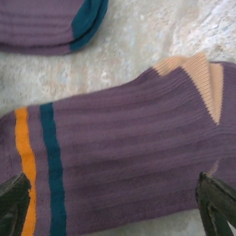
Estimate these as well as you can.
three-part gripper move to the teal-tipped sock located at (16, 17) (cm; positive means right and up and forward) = [-8.6, 6.5, 12.9]
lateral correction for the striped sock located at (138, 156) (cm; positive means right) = 1.6
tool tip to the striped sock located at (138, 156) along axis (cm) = 3.4
